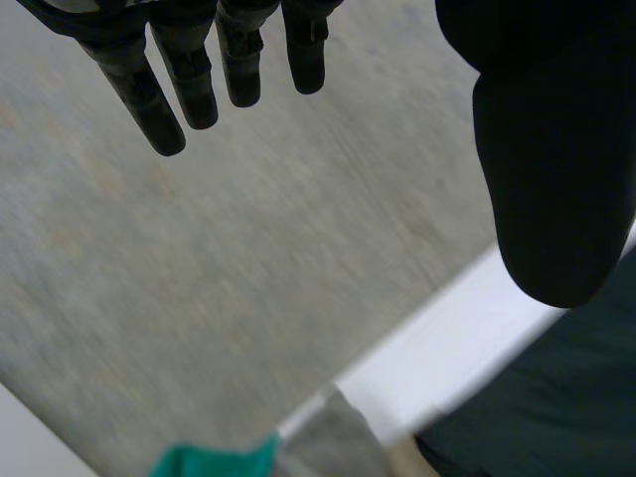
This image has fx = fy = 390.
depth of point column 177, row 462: 0.35 meters.
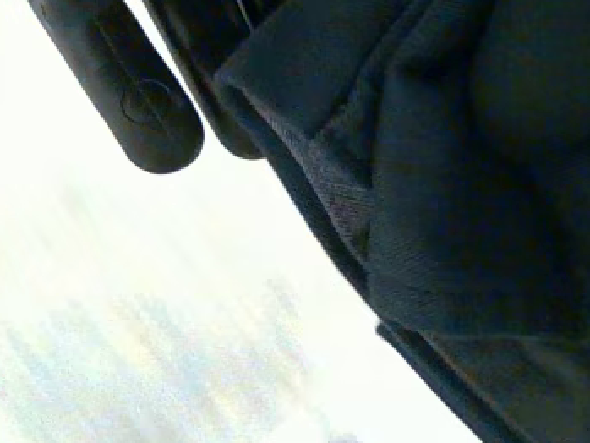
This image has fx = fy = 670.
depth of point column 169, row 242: 0.51 meters.
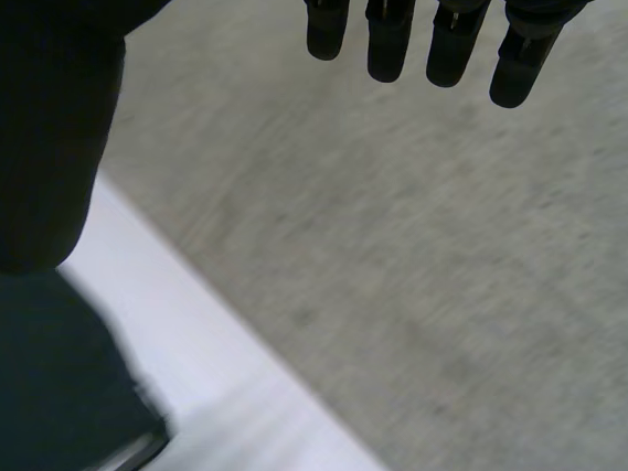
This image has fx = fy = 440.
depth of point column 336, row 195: 0.57 meters.
